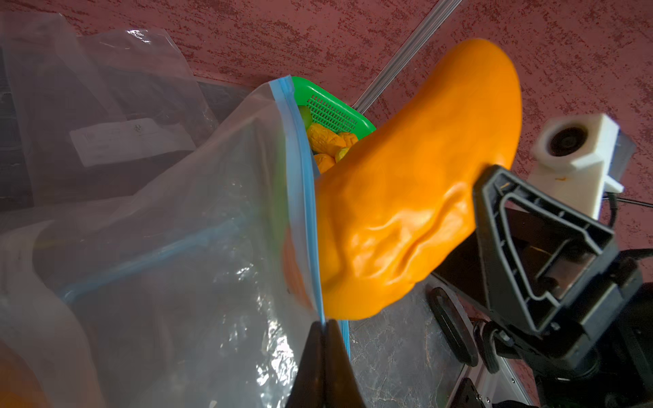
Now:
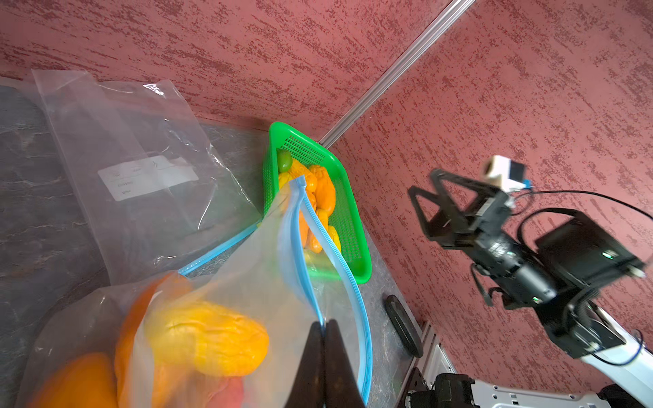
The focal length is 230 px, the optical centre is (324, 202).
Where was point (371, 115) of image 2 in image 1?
[417, 66]
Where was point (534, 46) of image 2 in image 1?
out of view
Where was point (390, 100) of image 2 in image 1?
[443, 41]
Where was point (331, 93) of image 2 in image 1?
[364, 38]
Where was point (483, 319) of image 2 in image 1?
hidden
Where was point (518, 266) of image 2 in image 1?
moved
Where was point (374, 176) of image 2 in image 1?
hidden
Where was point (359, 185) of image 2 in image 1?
hidden
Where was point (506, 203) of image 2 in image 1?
moved
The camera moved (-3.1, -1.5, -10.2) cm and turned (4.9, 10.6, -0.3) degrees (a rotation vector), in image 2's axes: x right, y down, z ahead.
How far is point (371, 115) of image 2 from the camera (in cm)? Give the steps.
Match in image 1: (417, 66)
Lens distortion: small, but non-square pixels can throw off triangulation
Depth by eye ≈ 84.9 cm
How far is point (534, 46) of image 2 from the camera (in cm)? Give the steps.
Match in image 1: out of view, so can't triangulate
Depth by eye ≈ 58.5 cm
